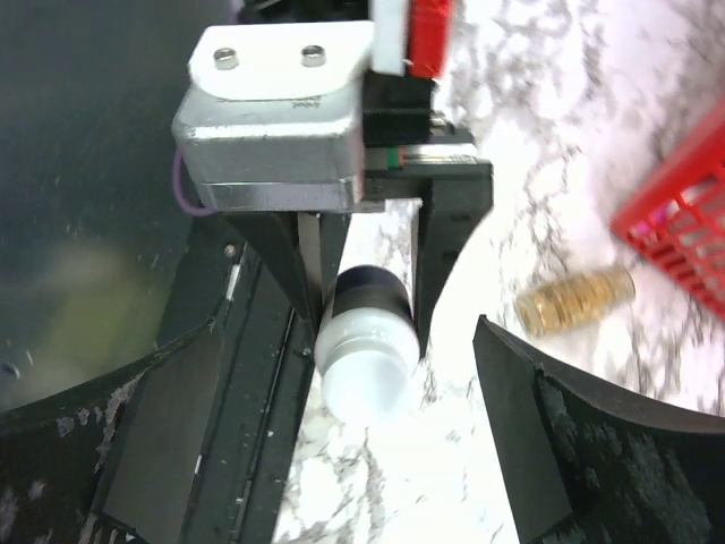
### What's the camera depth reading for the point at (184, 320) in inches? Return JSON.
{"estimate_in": 17.3}

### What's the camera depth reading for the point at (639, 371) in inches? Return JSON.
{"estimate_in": 16.4}

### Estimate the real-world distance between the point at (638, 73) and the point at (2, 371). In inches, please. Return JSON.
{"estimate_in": 29.1}

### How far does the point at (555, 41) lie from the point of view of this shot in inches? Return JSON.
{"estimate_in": 19.8}

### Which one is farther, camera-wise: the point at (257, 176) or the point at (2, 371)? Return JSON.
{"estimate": "point at (2, 371)"}

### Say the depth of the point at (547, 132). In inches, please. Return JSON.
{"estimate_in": 18.8}

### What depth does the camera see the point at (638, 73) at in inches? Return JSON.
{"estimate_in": 19.3}

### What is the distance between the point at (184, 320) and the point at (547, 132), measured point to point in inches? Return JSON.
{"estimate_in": 16.8}

